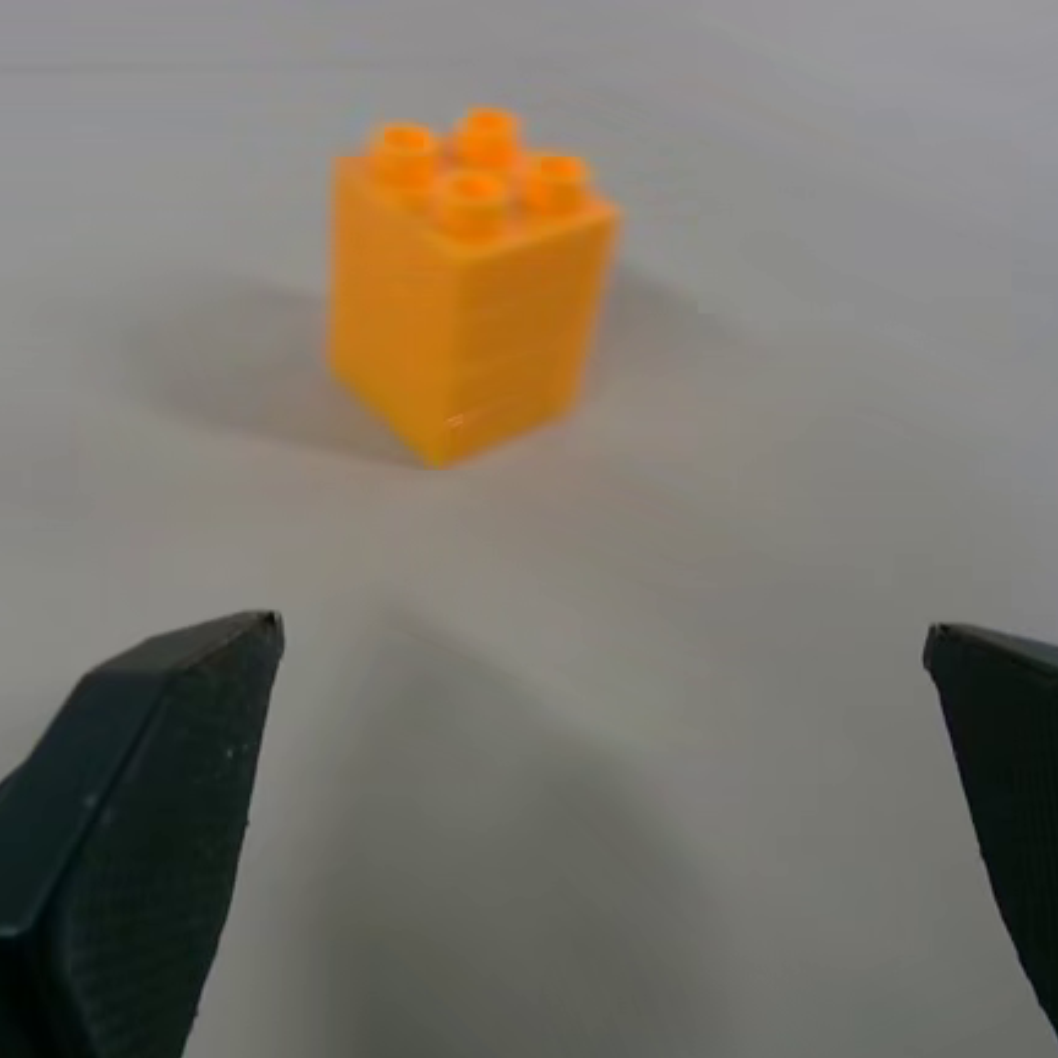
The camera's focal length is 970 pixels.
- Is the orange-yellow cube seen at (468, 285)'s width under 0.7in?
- nope
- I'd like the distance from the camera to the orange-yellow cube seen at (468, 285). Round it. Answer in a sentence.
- The orange-yellow cube seen at (468, 285) sits 14cm from the camera.
